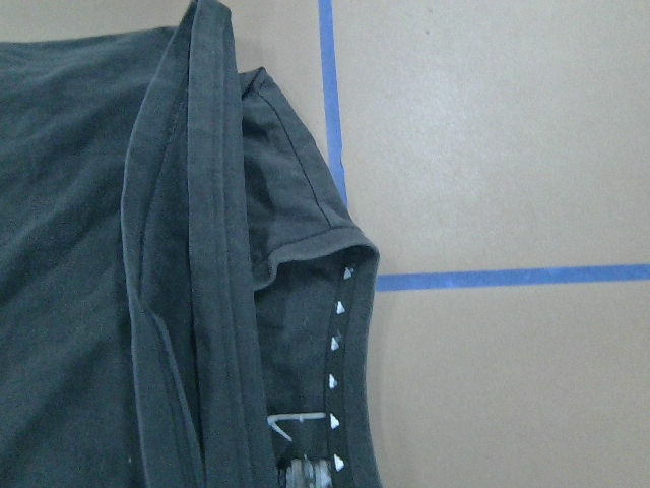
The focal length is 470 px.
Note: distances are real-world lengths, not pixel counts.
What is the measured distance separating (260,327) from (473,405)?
12.4cm

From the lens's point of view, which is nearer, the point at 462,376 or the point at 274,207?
the point at 462,376

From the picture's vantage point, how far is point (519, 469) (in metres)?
0.246

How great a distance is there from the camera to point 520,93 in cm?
32.9

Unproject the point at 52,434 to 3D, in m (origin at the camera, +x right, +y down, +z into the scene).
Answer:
(-0.140, 0.098, 0.238)

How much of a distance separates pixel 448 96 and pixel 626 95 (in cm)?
12.7

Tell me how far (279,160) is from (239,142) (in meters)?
0.027

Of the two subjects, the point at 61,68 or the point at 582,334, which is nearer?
the point at 582,334

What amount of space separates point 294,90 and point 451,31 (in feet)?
0.418

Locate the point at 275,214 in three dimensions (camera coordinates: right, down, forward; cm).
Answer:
(-3.0, -1.7, 28.0)

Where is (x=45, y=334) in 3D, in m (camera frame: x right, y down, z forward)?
(-0.153, 0.050, 0.256)

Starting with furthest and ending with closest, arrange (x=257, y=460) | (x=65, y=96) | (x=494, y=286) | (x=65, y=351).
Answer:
(x=65, y=96) > (x=494, y=286) > (x=65, y=351) > (x=257, y=460)

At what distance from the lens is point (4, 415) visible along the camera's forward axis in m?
0.242

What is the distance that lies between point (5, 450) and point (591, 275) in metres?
0.337

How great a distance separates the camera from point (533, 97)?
328 millimetres

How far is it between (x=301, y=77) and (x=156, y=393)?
223 millimetres

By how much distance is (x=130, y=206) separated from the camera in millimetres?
273

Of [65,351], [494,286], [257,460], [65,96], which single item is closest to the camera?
[257,460]

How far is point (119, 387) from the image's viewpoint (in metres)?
0.246

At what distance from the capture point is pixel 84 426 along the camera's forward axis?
24.0 cm

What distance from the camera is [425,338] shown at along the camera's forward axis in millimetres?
269

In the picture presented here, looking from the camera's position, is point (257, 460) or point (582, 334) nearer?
point (257, 460)

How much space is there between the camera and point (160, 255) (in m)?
0.269
